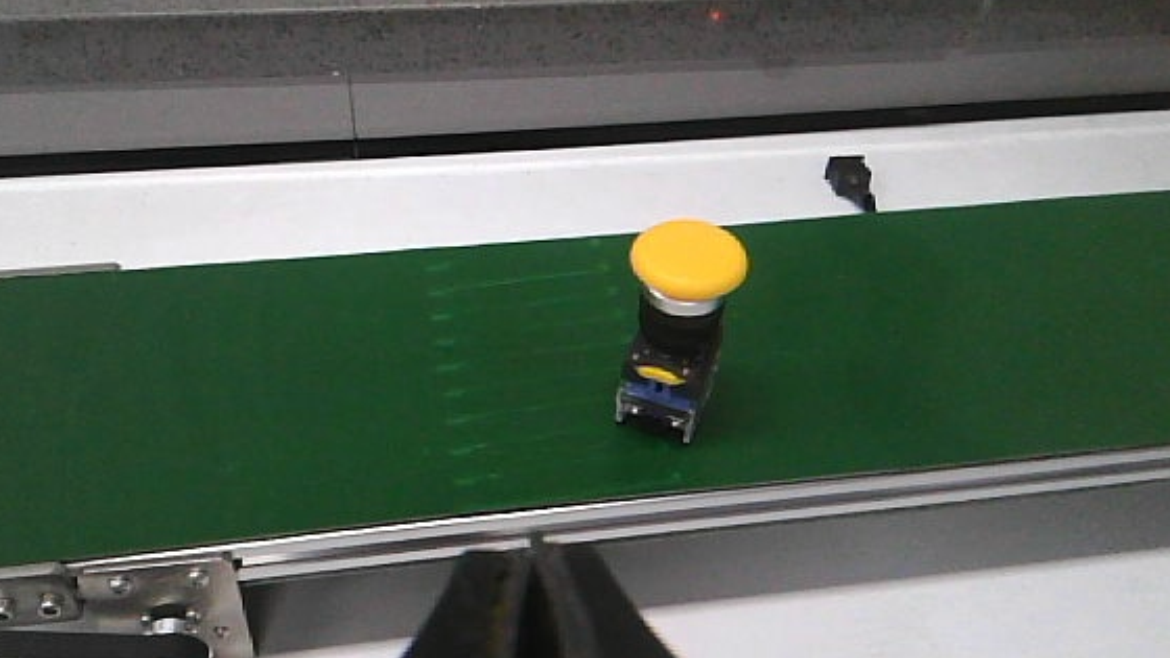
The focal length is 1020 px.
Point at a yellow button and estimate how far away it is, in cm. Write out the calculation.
Pixel: (690, 260)
Edge pixels: (632, 260), (746, 260)
Size in the image = 746 − 632 = 114 px
True size ≈ 3.7 cm
Distance from the camera = focal length × true size ÷ size in the image = 1020 × 3.7 ÷ 114 = 33.1 cm
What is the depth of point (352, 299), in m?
0.428
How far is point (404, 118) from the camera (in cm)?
61.2
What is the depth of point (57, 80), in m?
0.562
